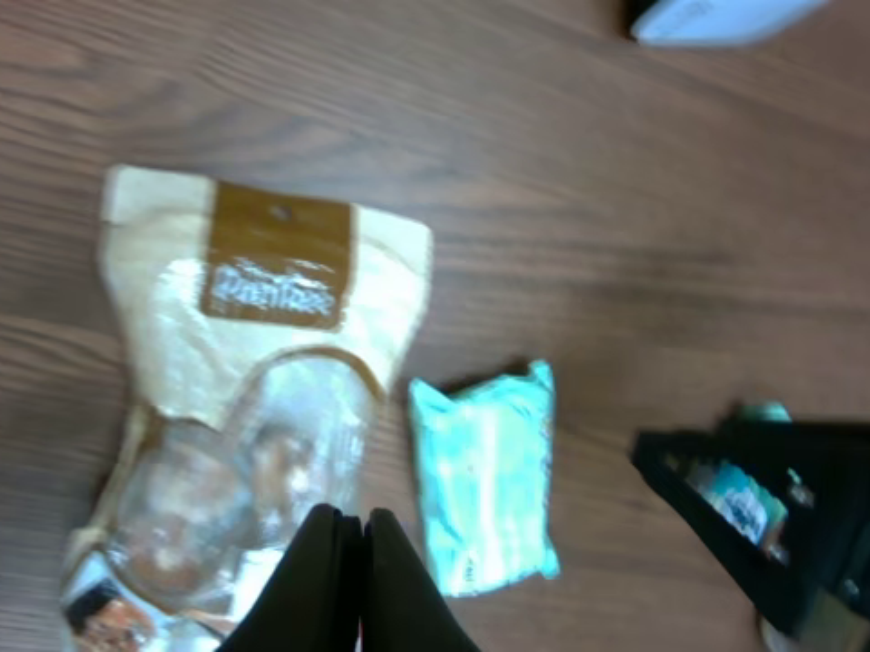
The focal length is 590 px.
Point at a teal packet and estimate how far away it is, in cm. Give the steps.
Location: (481, 426)
Edge pixels: (420, 486), (550, 473)
Span in pixels = √((550 − 420)² + (486 − 473)²) = 131 px
Physical span ≈ 6.8 cm
Depth = focal length × physical span / span in pixels = 590 × 6.8 / 131 = 30.6 cm
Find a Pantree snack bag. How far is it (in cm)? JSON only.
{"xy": [270, 283], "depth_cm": 26.3}
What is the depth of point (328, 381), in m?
0.28
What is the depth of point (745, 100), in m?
0.35
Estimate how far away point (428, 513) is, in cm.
30.6
